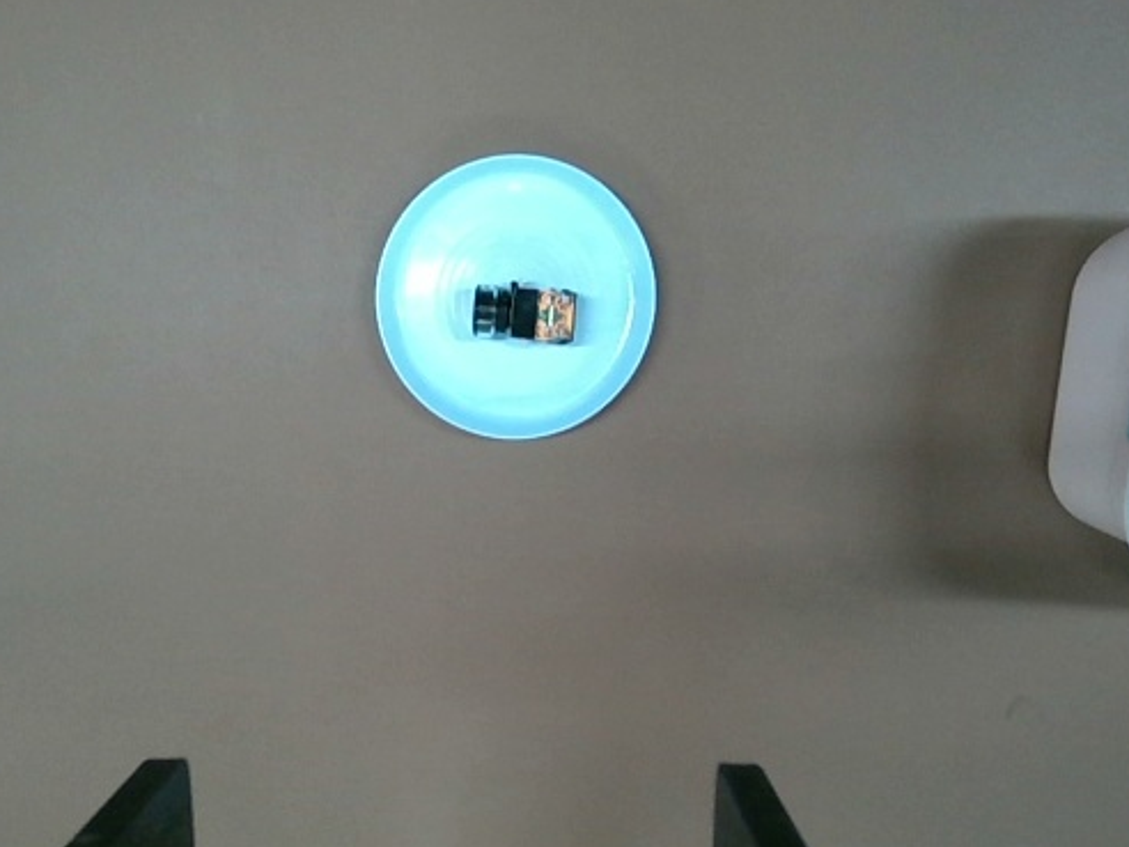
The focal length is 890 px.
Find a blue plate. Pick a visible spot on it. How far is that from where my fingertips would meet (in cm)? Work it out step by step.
Where the fingertips would meet: at (454, 812), depth ≈ 16.4 cm
Blue plate: at (505, 219), depth ≈ 59.0 cm
Forward = object depth - fingertip depth = 59.0 - 16.4 = 42.6 cm
Right of the fingertips ≈ 0.8 cm
Down from the fingertips ≈ -23.2 cm
Total distance = √(forward² + right² + down²) = √(42.6² + 0.8² + (-23.2)²) = 48.5 cm
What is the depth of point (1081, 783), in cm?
63.3
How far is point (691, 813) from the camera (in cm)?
65.5
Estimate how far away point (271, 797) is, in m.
0.674
